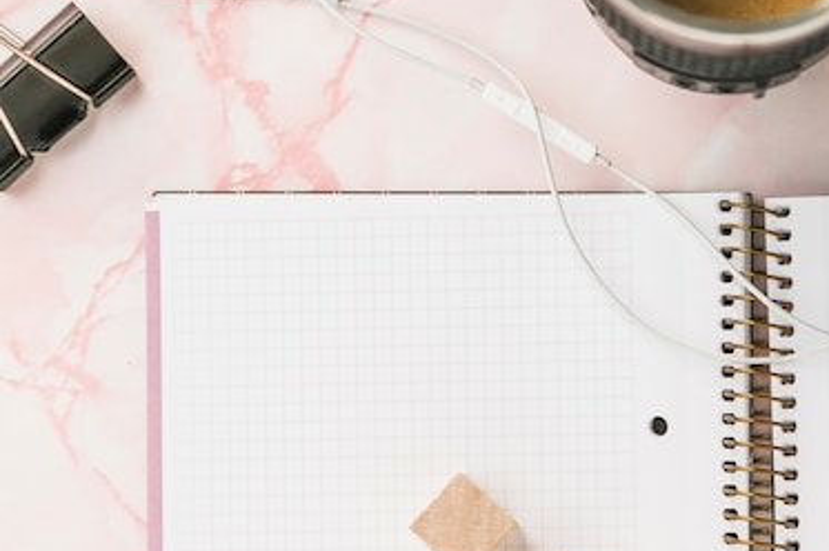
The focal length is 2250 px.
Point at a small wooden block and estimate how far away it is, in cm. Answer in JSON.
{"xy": [463, 525], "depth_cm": 59.4}
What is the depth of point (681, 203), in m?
0.60
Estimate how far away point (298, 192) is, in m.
0.61
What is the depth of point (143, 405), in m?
0.62
